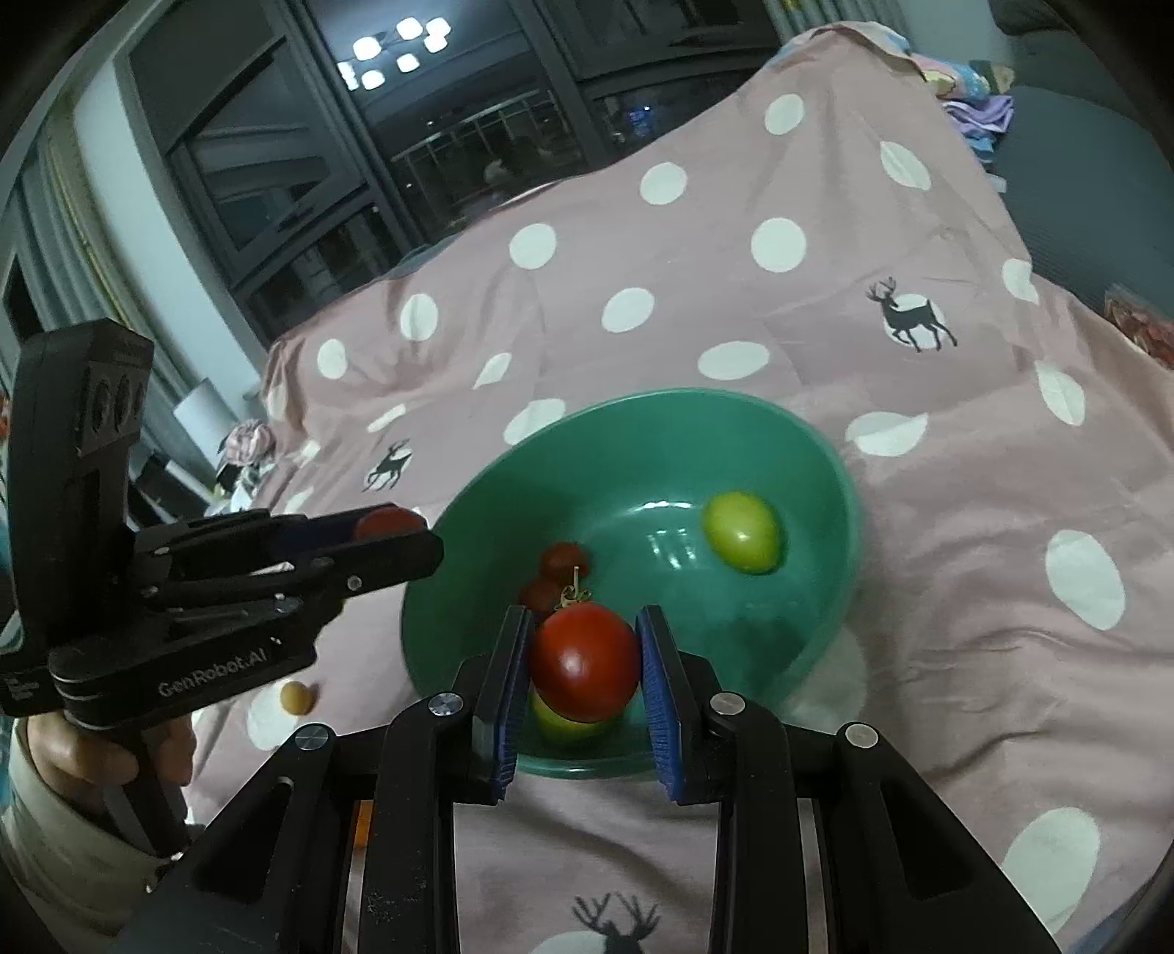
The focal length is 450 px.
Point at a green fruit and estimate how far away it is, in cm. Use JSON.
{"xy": [739, 525], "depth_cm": 21.9}
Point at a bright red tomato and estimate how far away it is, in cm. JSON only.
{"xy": [385, 521], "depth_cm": 16.2}
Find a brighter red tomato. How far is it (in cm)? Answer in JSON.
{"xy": [585, 654], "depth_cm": 10.2}
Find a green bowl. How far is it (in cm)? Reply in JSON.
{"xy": [621, 478], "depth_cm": 28.3}
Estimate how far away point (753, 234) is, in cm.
43.8
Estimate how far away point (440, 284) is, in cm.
59.4
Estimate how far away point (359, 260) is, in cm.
111.0
